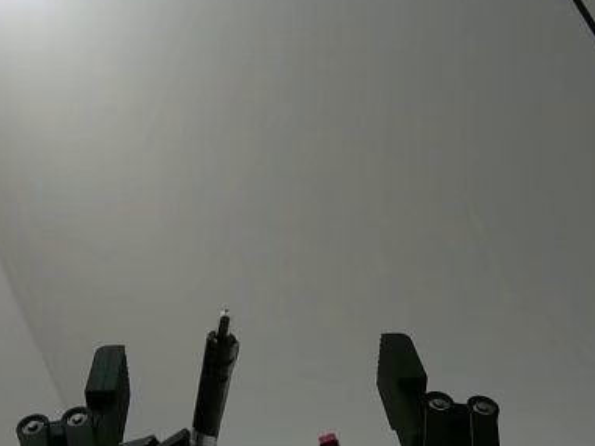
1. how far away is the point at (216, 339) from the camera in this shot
9.5 inches
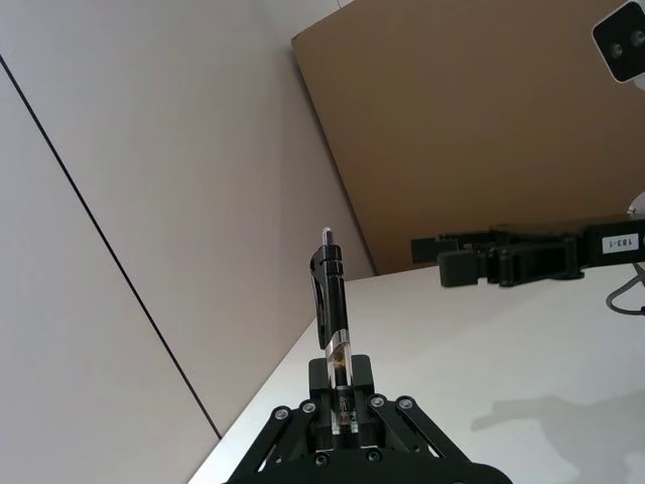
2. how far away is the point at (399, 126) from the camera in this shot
31.5 inches
